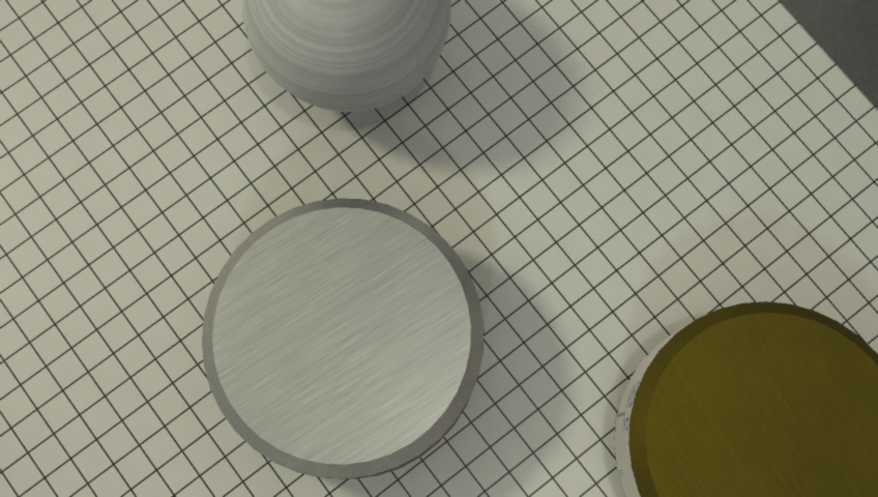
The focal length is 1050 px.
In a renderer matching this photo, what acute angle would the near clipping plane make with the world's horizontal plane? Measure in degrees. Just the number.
12
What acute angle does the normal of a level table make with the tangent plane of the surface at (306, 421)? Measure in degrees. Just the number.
90
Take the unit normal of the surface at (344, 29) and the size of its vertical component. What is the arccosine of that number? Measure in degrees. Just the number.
37
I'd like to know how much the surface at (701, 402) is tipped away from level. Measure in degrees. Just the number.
0
